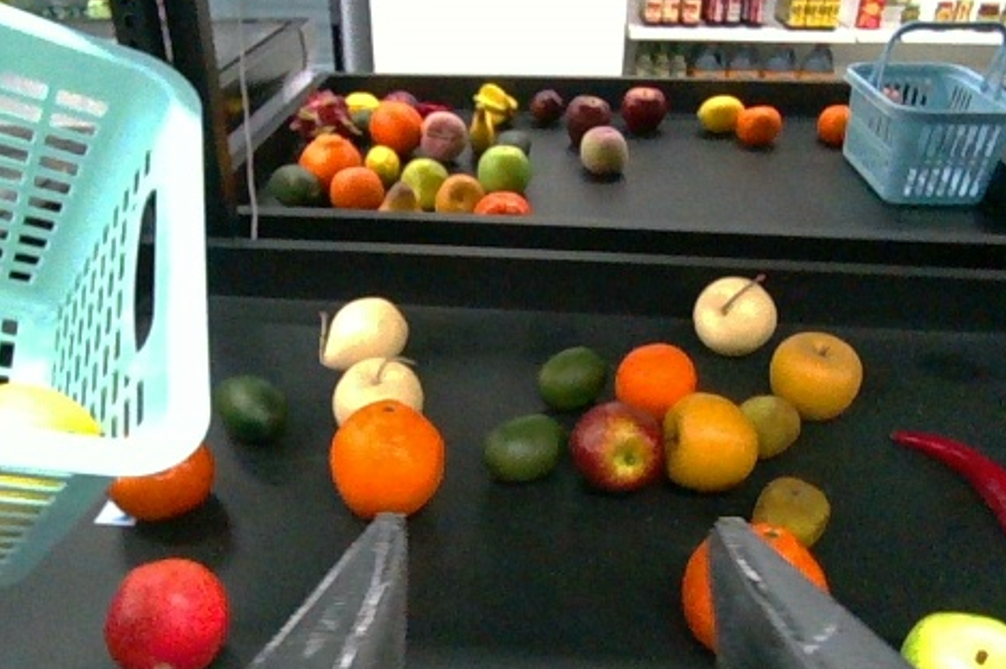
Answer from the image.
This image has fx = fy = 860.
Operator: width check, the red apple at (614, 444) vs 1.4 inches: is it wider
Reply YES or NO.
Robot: YES
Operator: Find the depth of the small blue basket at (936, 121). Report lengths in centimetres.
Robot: It's roughly 138.9 centimetres from the lens.
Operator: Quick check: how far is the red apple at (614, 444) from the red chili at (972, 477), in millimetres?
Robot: Just about 327 millimetres.
